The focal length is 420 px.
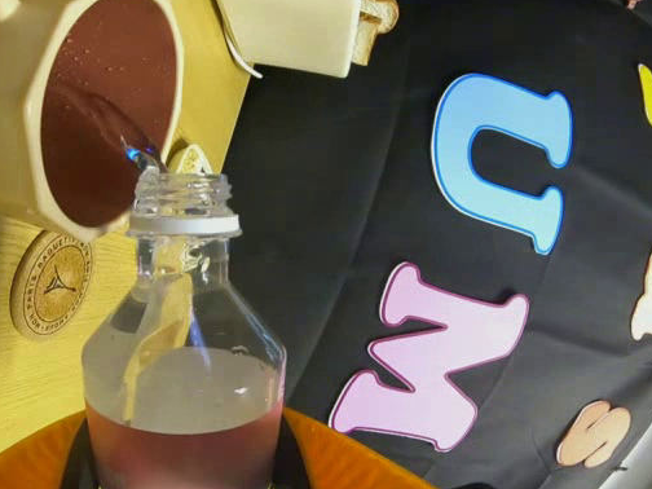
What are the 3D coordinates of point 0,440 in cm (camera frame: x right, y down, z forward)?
(-19.8, 15.4, 18.8)

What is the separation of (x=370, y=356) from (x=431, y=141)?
420 millimetres

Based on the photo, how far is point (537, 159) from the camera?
2.356 feet

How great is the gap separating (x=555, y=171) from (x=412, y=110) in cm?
31.5

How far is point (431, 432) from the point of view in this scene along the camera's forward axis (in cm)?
70.8

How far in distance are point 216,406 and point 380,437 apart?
0.71 meters

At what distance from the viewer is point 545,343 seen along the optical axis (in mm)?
726

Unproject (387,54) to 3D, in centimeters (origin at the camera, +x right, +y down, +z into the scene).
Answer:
(13.5, -38.6, 70.3)

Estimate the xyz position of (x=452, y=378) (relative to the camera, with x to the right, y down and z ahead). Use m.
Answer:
(0.240, 0.266, 0.707)

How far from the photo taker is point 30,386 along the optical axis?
0.716 feet

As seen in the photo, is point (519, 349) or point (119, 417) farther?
point (519, 349)

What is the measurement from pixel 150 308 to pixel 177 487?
5.8 centimetres

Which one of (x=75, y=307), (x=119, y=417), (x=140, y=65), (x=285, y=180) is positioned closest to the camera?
(x=119, y=417)

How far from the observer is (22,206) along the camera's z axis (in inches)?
2.83

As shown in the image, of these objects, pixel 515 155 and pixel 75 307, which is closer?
pixel 75 307

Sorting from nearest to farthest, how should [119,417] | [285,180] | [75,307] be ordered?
[119,417]
[75,307]
[285,180]

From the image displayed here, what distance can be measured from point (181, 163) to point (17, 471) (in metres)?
0.37

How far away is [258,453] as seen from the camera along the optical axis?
105 mm

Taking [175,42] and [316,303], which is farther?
[316,303]

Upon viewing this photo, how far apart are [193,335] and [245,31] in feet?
1.52

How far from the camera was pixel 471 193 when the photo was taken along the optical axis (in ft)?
2.31

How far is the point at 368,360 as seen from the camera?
690 millimetres

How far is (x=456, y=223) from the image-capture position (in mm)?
701
